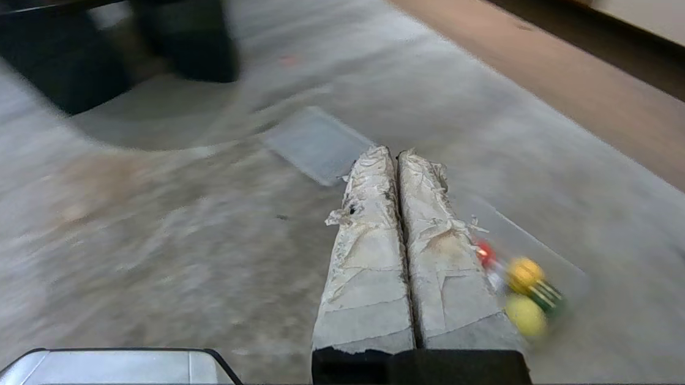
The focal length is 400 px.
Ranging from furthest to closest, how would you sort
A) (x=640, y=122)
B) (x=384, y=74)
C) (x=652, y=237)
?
(x=384, y=74), (x=640, y=122), (x=652, y=237)

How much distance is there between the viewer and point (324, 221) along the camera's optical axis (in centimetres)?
91.2

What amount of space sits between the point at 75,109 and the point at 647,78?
1.78 m

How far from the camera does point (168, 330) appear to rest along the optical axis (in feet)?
2.57

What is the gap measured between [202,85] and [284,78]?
0.916 feet

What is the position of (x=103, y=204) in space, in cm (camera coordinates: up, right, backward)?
(-2.9, -60.4, -101.6)

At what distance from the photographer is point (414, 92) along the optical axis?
46.88 inches

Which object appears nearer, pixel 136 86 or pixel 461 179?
pixel 461 179

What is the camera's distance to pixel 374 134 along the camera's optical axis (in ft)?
3.56

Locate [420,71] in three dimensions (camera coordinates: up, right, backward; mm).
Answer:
(395, 253, -1261)

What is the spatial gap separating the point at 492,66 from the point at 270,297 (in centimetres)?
99.6

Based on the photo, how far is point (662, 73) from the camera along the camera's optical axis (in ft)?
3.77

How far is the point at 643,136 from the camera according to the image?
0.99m

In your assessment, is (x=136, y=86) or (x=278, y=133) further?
(x=136, y=86)

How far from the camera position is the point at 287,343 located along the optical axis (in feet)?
2.43

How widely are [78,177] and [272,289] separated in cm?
68.1

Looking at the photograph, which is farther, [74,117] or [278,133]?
[74,117]

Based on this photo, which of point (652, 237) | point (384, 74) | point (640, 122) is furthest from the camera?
point (384, 74)

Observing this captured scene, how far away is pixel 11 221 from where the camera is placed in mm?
1012

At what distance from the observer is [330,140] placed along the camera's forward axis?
108.0cm

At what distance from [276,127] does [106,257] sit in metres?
0.53

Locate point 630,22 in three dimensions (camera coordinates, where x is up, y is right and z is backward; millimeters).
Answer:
(522, 886, -1147)

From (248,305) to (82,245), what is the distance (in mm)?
453
